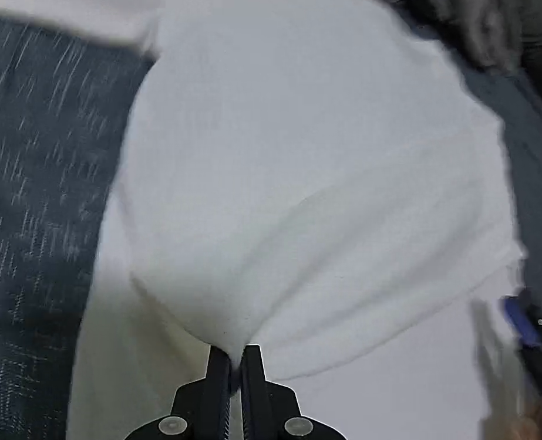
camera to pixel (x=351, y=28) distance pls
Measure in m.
approx. 0.290 meters
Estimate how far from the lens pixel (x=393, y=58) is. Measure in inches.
approx. 12.5 inches
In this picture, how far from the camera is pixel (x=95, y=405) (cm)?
approx. 11.2 centimeters
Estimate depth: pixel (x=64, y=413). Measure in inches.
approx. 4.1 inches
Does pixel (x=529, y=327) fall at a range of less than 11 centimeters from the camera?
nope
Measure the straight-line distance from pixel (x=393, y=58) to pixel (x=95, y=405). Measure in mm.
approx. 360 millimeters
